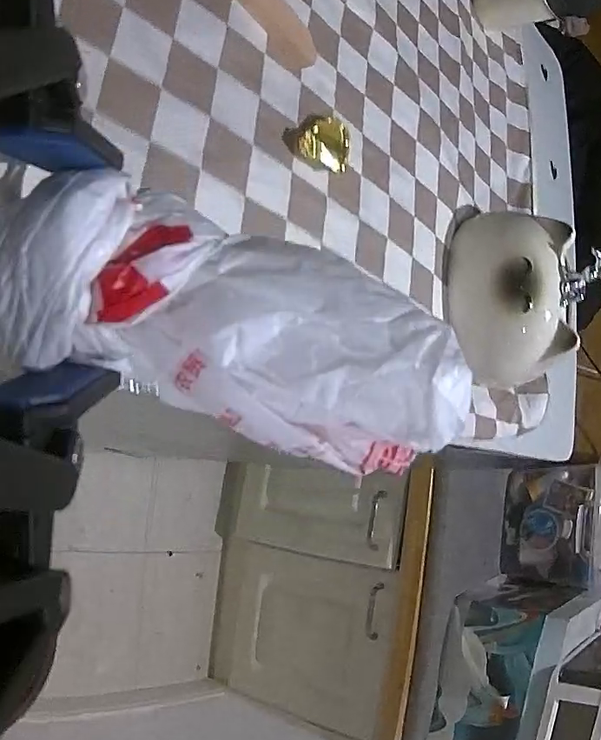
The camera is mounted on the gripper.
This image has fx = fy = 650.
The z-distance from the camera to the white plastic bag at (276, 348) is 0.13 metres.
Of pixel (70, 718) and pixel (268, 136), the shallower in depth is pixel (268, 136).
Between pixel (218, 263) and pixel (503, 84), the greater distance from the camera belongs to pixel (503, 84).
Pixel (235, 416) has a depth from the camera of 0.13 metres.
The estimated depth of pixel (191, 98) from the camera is 0.38 metres.
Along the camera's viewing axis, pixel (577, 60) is 1.16 metres out.
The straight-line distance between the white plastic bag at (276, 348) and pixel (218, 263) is 0.02 metres.
